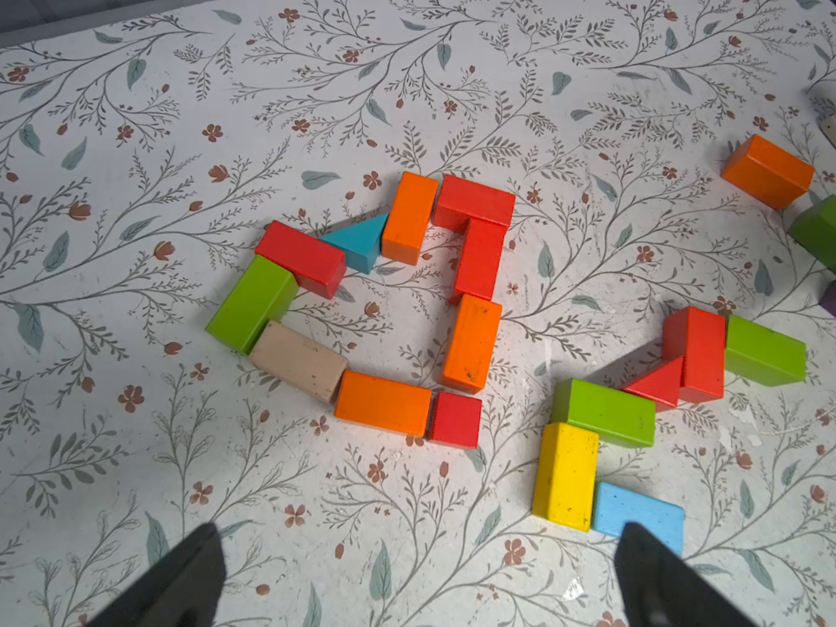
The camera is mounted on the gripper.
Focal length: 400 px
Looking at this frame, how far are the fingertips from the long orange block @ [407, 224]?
~23.7 cm
